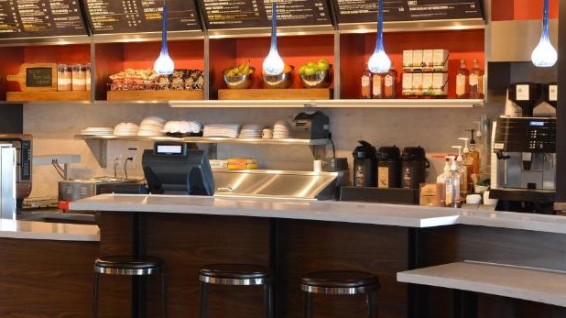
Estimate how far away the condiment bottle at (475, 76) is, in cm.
685.2
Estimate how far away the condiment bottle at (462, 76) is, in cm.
693.4
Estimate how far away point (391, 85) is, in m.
7.203
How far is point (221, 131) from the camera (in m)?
7.828
